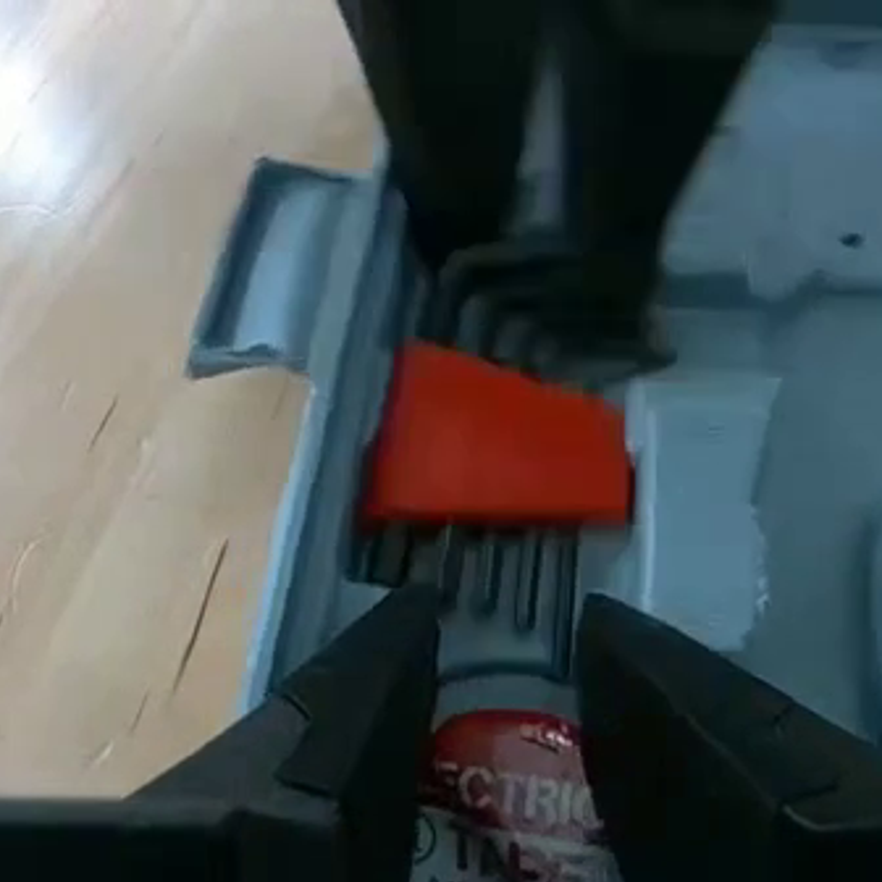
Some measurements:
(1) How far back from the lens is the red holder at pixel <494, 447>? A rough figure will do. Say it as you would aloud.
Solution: Twelve centimetres
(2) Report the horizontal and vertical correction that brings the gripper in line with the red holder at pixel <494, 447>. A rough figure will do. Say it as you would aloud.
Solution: Left zero centimetres, up two centimetres
